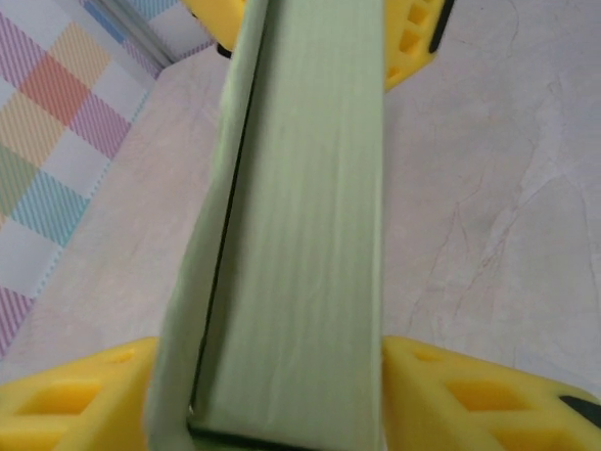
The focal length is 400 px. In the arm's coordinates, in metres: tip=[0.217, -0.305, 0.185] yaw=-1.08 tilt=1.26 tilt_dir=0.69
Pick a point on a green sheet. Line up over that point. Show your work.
Green sheet: at (279, 284)
Where the gripper would land: (271, 358)
Offset right in the image ≈ 0.016 m
Offset up in the image ≈ 0.004 m
Image right, in the arm's axes = (cos(yaw), sin(yaw)) = (cos(-1.08), sin(-1.08)) = (0.471, -0.882)
Image up, in the arm's axes = (-sin(yaw), cos(yaw)) = (0.882, 0.471)
Move = offset right · image right + offset up · image up = 0.016 · (0.471, -0.882) + 0.004 · (0.882, 0.471) = (0.011, -0.012) m
Target = tip + move = (0.217, -0.305) + (0.011, -0.012) = (0.228, -0.317) m
Length of the move = √(0.011² + (-0.012)²) = 0.016 m
Lined up before moving (within 0.02 m)? 0.016 < 0.02, so yes
